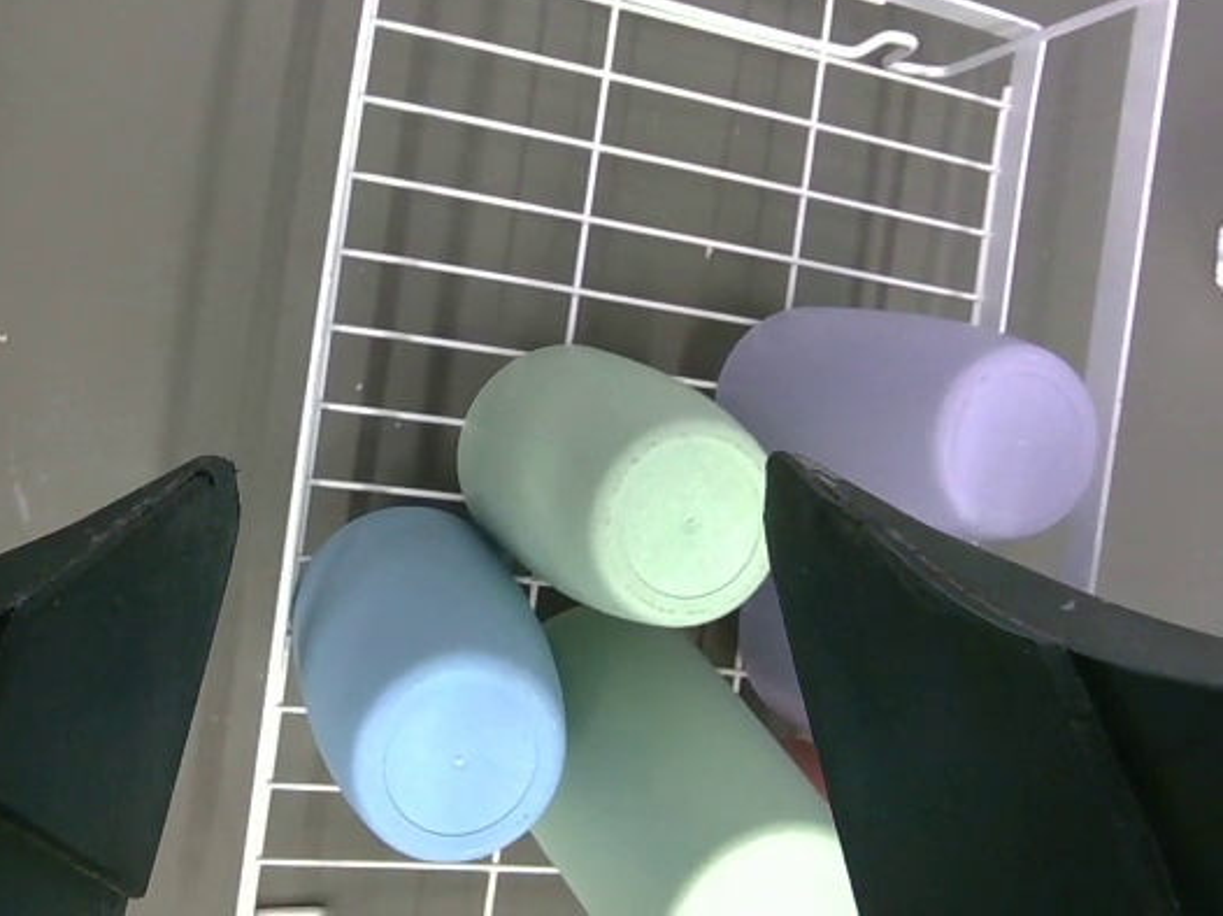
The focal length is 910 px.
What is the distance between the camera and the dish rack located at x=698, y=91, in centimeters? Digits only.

37.8

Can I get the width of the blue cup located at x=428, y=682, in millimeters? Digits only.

62

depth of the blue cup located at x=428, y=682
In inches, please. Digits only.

8.2

